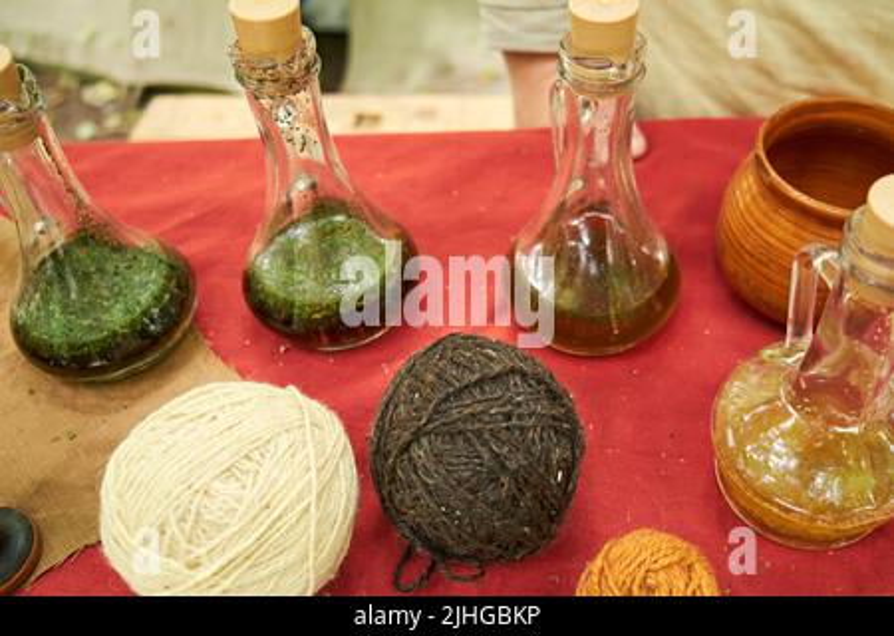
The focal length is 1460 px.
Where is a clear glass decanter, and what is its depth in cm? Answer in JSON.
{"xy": [596, 215], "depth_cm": 75.3}
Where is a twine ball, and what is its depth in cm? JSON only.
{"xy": [231, 495], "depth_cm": 64.2}
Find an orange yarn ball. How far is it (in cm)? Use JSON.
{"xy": [648, 569], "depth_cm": 63.1}
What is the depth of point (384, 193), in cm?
87.2
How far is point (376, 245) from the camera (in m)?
0.770
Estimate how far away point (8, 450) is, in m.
0.751
